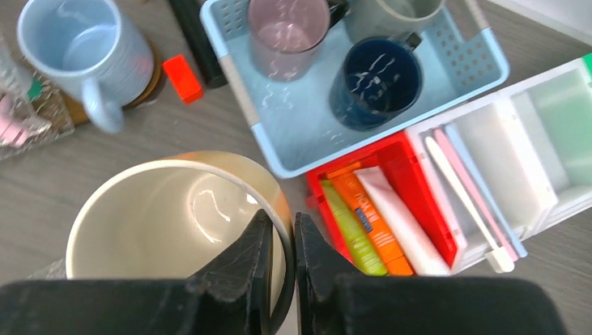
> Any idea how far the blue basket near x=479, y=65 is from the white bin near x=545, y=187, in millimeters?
160 mm
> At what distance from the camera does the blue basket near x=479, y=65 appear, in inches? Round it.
17 in
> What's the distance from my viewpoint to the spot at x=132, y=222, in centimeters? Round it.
15 cm
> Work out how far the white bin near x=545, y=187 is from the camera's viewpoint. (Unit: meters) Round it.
0.39 m
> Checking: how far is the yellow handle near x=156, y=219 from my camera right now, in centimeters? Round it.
16 cm
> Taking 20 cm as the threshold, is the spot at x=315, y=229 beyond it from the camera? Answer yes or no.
no
